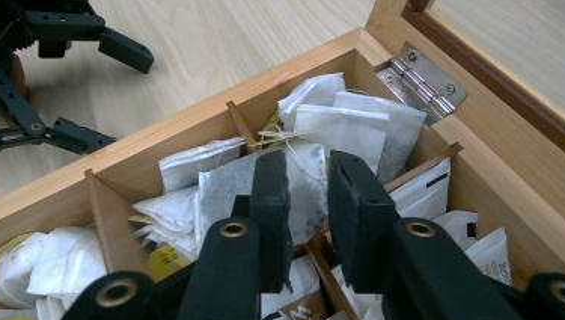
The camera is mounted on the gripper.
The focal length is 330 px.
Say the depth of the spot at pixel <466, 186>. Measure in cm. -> 13 cm.
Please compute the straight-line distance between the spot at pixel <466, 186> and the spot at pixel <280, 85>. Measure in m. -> 0.09 m.
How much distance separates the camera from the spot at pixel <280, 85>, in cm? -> 16 cm.
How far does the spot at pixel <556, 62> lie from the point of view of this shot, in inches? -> 9 in.
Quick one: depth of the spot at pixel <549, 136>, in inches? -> 4 in.
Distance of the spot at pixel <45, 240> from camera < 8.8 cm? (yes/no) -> No.
